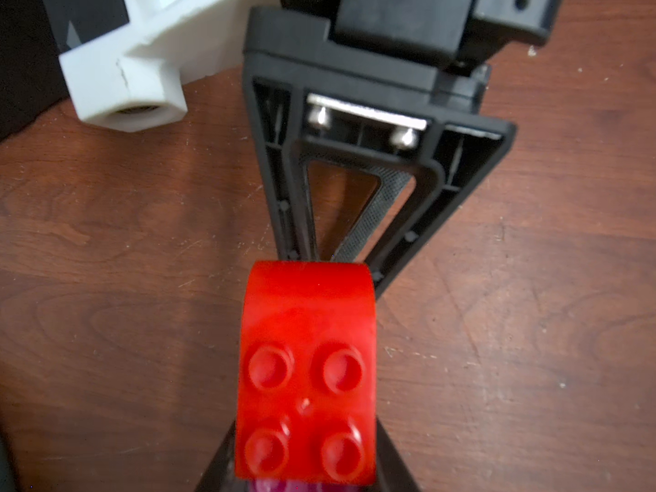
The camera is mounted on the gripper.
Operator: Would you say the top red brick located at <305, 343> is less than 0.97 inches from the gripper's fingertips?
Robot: No
